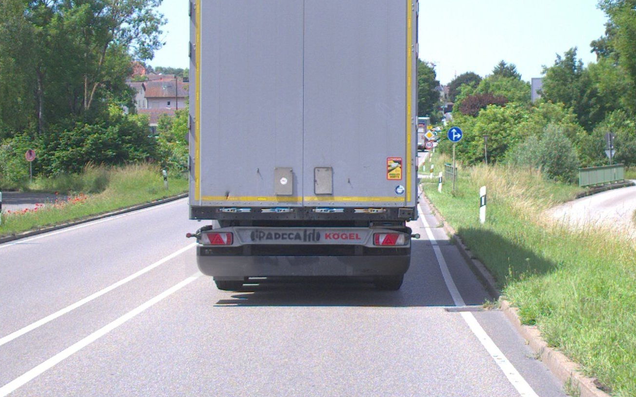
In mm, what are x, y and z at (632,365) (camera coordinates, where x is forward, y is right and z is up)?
(11309, 2146, -1134)

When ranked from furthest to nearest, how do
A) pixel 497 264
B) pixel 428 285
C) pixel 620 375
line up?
pixel 497 264 → pixel 428 285 → pixel 620 375

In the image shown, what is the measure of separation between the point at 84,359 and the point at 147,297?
20.2ft

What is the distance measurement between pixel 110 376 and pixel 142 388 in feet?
2.40

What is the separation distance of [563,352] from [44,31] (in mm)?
66817

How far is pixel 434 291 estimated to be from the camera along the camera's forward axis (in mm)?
20926

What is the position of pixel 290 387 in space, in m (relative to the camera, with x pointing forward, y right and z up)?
(11.89, -0.19, -1.34)

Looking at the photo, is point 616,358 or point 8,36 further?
point 8,36

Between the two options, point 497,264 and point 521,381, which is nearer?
point 521,381

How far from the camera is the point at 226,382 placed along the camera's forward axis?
40.2ft

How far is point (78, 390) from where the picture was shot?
38.1ft

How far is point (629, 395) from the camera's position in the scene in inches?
401

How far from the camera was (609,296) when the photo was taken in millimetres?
15820

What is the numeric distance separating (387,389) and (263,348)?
2717 millimetres

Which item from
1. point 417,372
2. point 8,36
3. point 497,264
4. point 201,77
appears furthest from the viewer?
point 8,36

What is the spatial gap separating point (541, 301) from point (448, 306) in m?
2.19

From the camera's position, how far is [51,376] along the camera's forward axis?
12342 millimetres

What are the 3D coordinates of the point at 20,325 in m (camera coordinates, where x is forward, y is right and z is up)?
(16.27, -2.90, -1.23)

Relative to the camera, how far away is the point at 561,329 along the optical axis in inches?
535

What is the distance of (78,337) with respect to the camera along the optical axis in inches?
595

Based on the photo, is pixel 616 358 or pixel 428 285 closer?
pixel 616 358

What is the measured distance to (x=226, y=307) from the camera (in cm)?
1848

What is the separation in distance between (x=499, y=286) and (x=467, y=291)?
0.73 meters
